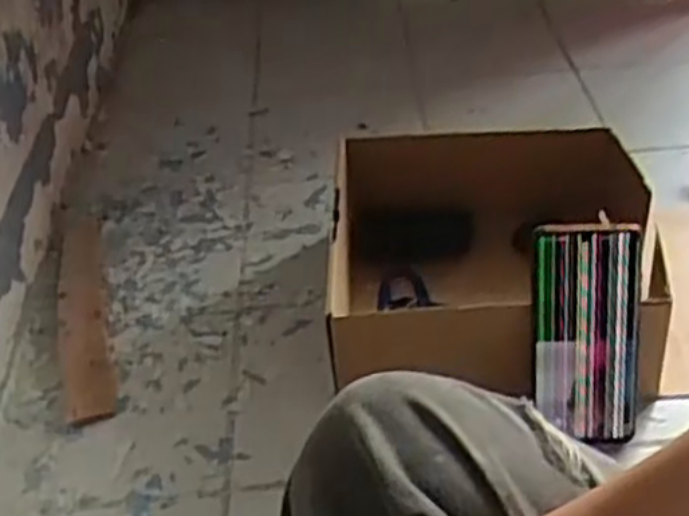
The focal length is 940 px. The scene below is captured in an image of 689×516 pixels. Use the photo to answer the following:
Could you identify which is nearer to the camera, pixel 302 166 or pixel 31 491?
pixel 31 491

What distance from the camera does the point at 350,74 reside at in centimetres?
138.7

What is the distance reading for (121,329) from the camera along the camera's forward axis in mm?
858

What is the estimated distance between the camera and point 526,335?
686 mm

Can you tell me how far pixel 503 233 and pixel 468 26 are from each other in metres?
0.659

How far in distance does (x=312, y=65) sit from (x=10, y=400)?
0.739m

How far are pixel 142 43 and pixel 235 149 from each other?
31.0cm

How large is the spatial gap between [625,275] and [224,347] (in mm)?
352

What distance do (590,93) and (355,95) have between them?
0.355 m

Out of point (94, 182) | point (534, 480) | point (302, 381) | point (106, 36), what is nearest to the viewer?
point (534, 480)

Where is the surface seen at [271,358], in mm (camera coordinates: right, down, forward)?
(-62, 86, 808)

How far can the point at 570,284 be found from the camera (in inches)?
26.49

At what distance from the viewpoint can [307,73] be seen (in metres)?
1.357

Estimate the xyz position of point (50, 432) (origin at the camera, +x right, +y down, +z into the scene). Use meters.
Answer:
(-0.235, 0.139, 0.769)

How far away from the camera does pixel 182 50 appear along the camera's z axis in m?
1.316

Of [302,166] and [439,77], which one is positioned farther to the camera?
[439,77]

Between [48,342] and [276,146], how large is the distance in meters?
0.353

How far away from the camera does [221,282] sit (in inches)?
35.34

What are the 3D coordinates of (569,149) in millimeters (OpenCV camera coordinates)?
(213, -103, 883)

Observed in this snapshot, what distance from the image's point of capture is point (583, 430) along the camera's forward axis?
2.321 feet

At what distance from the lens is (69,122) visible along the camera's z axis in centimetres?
107.0

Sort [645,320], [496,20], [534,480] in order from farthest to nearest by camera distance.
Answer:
1. [496,20]
2. [645,320]
3. [534,480]

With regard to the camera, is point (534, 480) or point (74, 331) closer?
point (534, 480)
